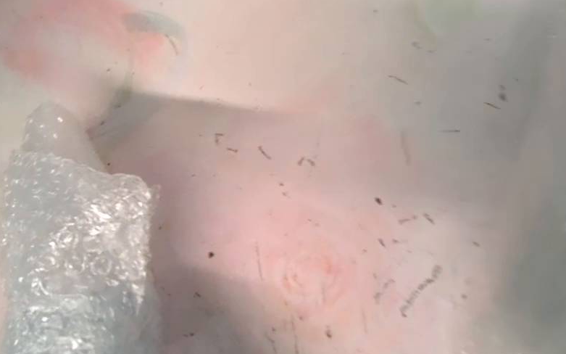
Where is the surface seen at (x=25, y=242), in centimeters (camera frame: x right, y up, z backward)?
(-11.5, -2.6, -22.8)

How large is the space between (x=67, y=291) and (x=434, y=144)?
0.191 metres

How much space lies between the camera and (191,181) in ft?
0.965

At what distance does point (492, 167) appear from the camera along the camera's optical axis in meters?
0.252

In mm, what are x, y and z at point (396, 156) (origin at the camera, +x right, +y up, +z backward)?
(63, 12, -267)

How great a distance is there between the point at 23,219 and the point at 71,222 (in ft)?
0.083

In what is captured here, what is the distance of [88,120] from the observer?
326 mm

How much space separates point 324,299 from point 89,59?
22.2cm

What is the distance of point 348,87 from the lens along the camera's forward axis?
28.4cm

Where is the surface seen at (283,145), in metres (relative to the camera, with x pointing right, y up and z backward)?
(0.001, 0.018, -0.285)

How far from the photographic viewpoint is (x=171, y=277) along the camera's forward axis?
0.924 feet

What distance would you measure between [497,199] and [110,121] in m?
0.237

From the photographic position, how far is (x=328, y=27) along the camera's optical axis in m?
0.297

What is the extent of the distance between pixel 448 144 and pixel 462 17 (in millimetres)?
74

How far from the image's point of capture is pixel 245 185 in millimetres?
285

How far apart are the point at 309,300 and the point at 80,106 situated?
196mm

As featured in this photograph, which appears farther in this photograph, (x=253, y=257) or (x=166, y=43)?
(x=166, y=43)

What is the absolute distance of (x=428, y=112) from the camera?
268mm

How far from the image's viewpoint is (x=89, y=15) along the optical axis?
351mm
